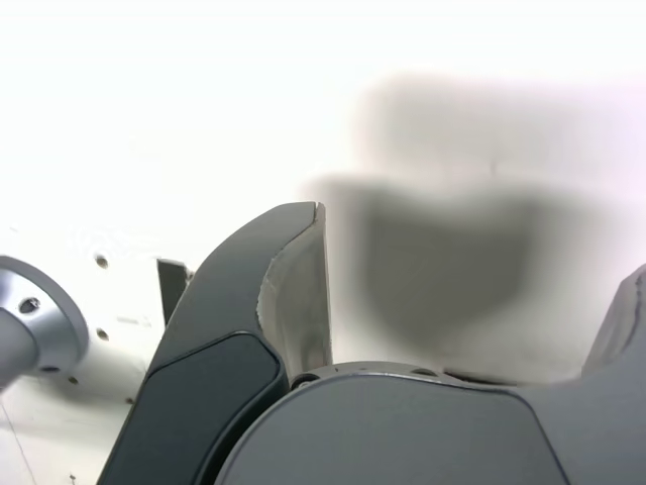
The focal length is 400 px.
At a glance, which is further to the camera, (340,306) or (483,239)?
(340,306)

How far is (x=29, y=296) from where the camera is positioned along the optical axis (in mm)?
265

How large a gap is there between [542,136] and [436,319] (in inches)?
4.48

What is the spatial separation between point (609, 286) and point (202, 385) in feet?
0.729

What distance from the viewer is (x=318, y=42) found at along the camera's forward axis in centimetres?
17.7

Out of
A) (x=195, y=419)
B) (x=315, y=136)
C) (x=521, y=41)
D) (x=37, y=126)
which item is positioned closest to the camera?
(x=195, y=419)

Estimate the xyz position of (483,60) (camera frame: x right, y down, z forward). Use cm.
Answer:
(7.1, -7.9, 16.9)

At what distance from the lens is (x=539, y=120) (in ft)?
0.576

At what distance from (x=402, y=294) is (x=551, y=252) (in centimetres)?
8.1

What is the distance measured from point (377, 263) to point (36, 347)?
0.801 feet

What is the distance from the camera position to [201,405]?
6.2cm

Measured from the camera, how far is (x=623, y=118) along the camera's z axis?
170mm

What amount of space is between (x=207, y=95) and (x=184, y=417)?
0.566 ft

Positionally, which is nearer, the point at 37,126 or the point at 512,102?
the point at 512,102

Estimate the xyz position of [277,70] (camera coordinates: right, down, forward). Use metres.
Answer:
(-0.020, -0.082, 0.185)

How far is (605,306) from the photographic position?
21.1 cm

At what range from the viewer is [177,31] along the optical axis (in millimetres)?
185

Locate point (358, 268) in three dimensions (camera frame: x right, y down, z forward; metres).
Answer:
(0.022, 0.014, 0.227)

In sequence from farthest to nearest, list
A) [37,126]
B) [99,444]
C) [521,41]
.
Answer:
[99,444] → [37,126] → [521,41]

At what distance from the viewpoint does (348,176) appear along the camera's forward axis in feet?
0.666

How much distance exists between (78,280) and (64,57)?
14.4 centimetres

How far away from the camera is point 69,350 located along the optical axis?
0.938ft

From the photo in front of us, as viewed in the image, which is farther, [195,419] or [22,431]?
[22,431]
